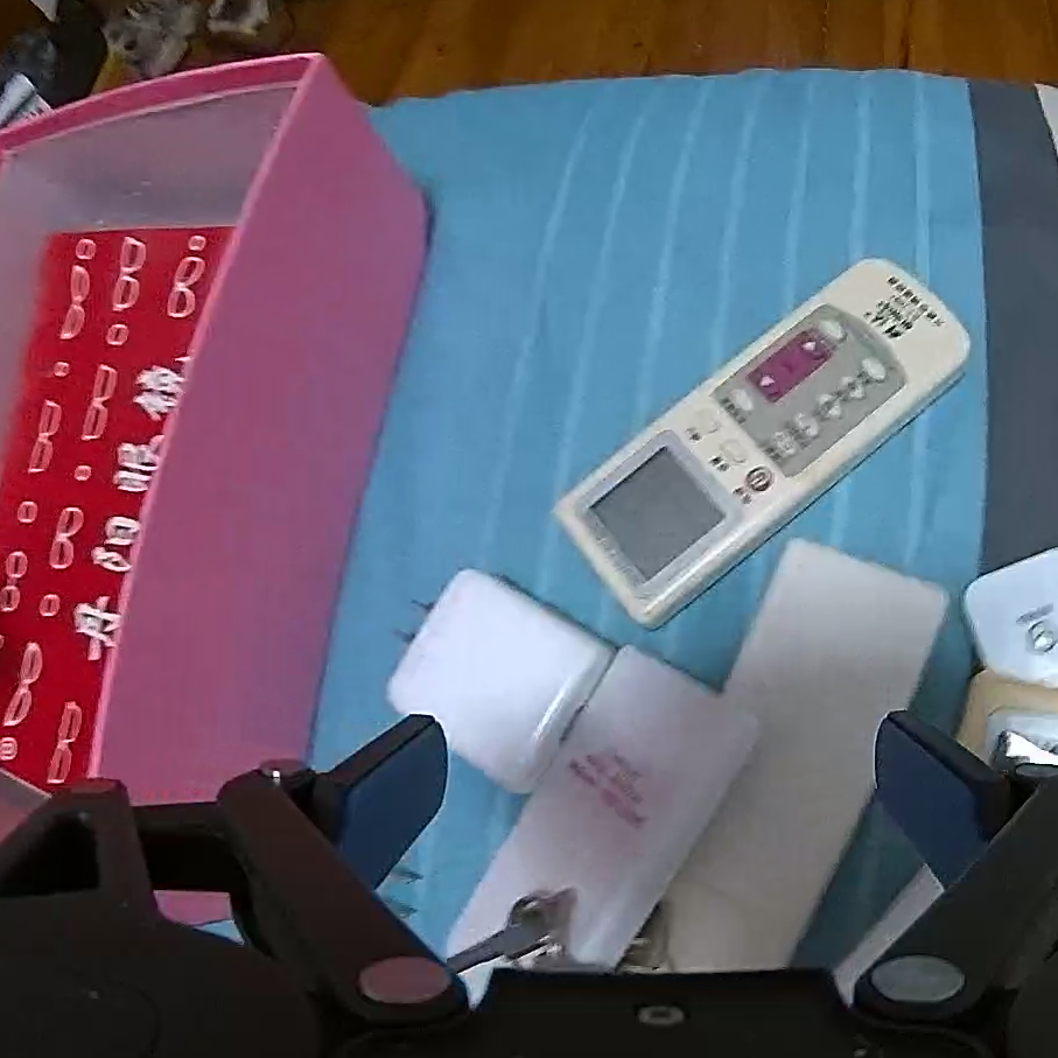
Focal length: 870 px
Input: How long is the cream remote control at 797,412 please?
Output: Roughly 0.137 metres at its longest.
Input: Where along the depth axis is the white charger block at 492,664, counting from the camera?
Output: About 0.246 metres from the camera.
